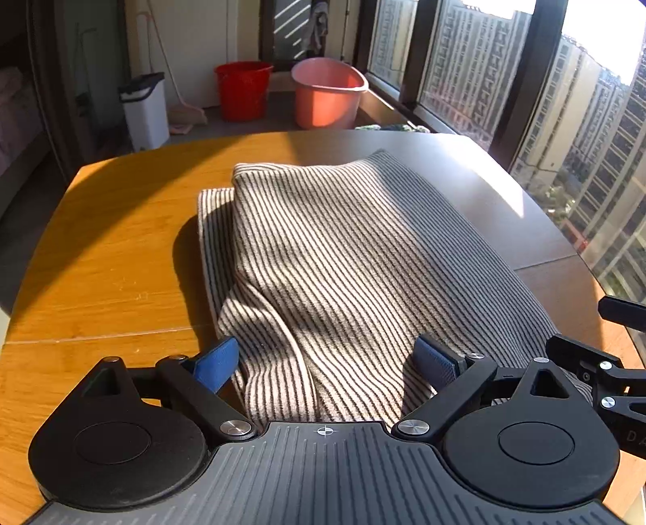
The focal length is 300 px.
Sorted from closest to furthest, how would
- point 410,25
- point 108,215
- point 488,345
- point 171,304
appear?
point 488,345 < point 171,304 < point 108,215 < point 410,25

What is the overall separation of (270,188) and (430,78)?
139.2 centimetres

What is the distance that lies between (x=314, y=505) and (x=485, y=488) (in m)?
0.033

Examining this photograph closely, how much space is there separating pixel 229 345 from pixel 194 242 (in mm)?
108

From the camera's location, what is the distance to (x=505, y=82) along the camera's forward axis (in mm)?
800

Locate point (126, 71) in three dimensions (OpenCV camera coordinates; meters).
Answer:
(-1.134, -1.122, 1.160)

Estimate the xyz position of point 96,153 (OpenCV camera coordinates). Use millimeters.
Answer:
(-1067, -535, 1026)

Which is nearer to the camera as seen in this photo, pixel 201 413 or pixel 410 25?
pixel 201 413

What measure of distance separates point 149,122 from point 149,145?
117 mm

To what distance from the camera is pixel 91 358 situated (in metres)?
0.143

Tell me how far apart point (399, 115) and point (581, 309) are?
133.4 centimetres

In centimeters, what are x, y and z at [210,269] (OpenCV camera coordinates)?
(-7.0, 0.1, 17.5)

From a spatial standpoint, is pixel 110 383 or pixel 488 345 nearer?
pixel 110 383

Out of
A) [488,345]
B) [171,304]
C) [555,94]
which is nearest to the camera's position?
[488,345]

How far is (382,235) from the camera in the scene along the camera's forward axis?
0.193m

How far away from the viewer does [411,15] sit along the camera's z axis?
3.663 ft

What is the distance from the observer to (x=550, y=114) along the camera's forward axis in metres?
0.667

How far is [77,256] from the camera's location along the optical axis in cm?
18.9

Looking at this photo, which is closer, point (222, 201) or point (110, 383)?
point (110, 383)

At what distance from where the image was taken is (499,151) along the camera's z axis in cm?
84.8

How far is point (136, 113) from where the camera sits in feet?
3.409

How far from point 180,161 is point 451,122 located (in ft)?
4.073

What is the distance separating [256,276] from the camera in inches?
6.29
